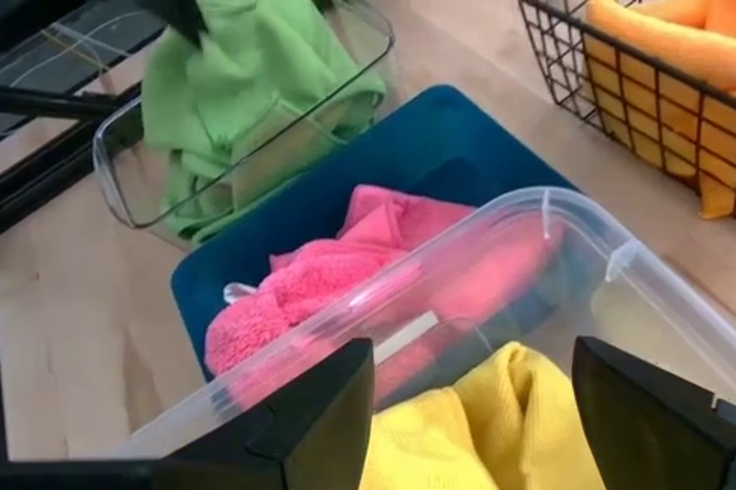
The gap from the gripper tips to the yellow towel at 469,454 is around 13.5 centimetres.
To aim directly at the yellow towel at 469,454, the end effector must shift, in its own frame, down.
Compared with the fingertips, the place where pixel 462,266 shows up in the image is higher.
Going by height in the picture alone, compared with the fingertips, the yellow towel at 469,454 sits lower.
